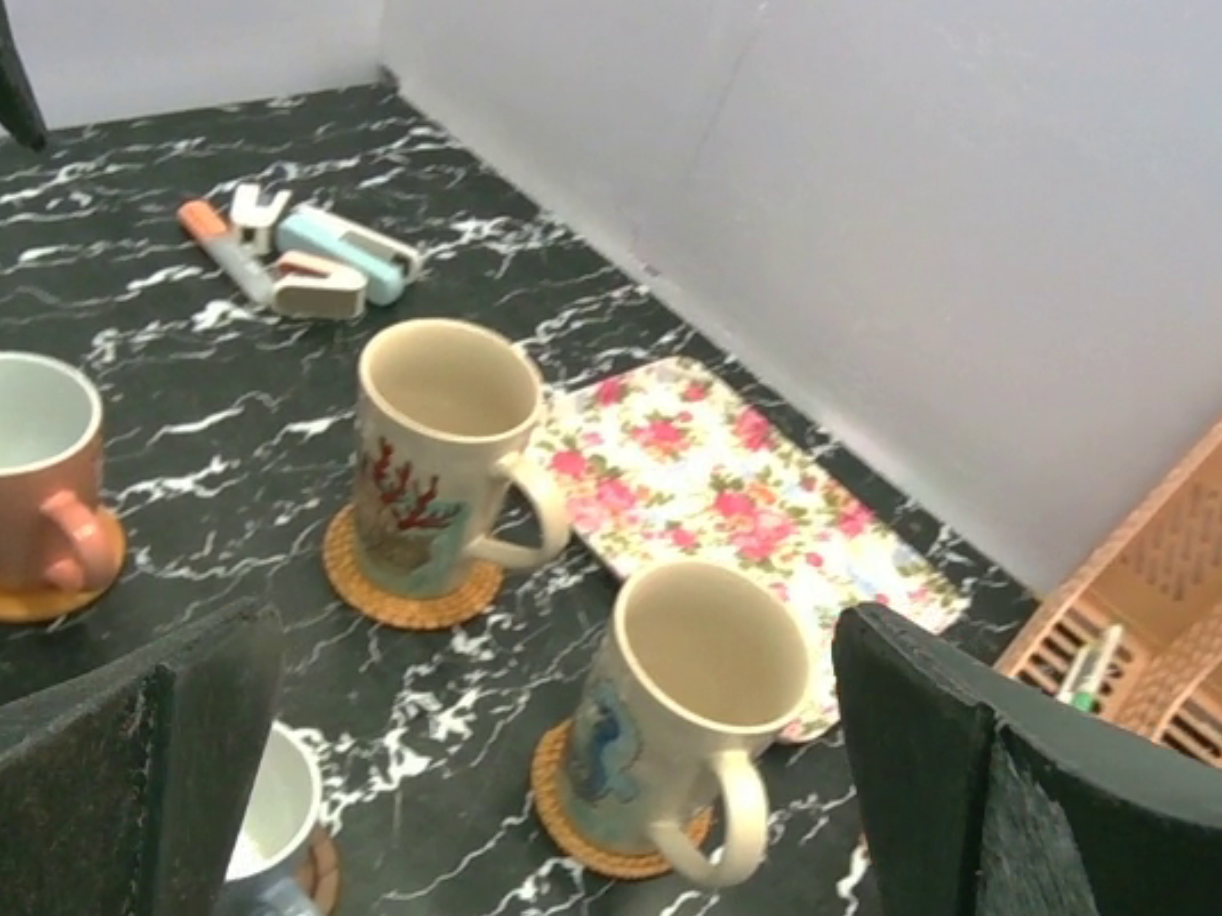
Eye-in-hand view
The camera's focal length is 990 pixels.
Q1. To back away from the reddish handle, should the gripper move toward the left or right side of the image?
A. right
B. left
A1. A. right

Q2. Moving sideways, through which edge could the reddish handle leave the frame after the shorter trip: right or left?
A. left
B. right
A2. A. left

